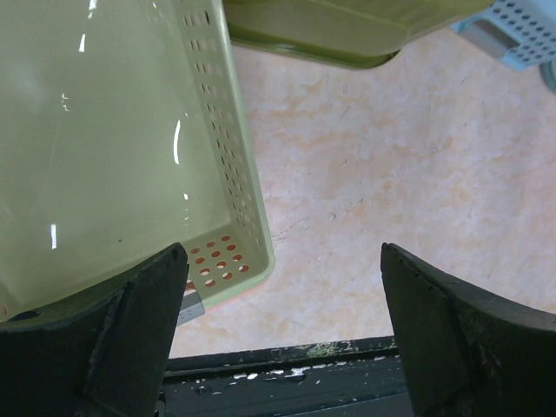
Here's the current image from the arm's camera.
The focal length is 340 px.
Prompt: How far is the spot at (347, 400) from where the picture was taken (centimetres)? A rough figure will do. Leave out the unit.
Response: 46

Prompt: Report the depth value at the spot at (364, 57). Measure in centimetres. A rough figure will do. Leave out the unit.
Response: 36

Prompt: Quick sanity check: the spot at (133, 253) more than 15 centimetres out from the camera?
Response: Yep

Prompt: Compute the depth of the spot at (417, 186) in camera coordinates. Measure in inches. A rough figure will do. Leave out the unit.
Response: 18

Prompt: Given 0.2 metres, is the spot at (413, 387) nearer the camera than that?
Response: Yep

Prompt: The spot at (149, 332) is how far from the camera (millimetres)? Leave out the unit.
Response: 107

